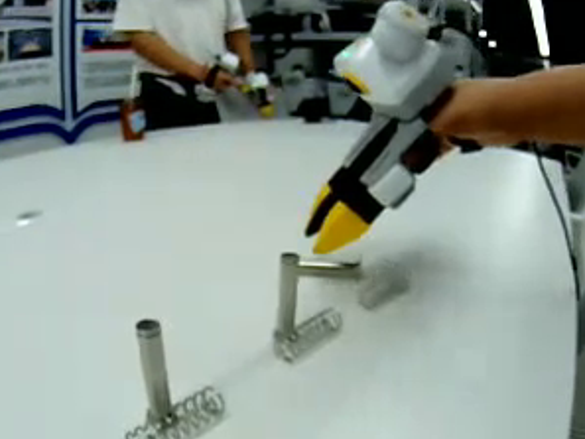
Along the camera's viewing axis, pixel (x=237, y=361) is 0.24 meters out.
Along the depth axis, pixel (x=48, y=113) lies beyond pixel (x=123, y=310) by 1.70 meters.
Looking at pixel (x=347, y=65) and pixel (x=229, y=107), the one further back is pixel (x=229, y=107).
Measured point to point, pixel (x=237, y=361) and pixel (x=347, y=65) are 0.22 meters apart.
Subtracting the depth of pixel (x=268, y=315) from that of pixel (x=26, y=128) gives 1.60 meters.
